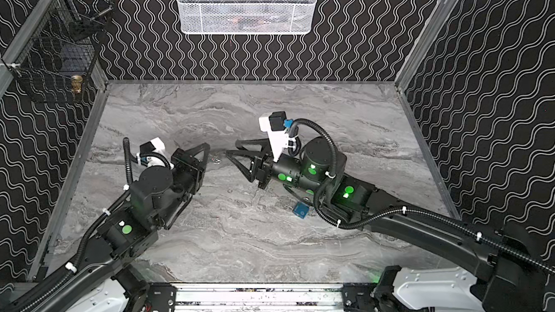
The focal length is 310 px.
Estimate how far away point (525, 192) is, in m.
0.70
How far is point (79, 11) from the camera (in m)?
1.01
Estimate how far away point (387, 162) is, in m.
1.01
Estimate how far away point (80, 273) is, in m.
0.48
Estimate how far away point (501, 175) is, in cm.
77.4
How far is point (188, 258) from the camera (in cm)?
82.7
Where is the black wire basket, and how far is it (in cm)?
(55, 61), 94.3 cm
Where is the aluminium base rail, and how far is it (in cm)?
(169, 304), 75.4 cm
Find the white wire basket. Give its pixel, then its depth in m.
(244, 7), 0.615 m
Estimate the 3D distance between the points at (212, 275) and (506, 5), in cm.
99.4
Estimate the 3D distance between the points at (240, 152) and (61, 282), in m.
0.36
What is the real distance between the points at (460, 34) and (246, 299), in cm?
96.4
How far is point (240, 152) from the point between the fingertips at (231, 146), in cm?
4.6
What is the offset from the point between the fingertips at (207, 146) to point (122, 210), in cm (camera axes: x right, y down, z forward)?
-14.3, 10.2, -15.0
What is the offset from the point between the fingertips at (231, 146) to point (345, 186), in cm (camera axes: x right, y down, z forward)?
21.1, 6.5, -8.8
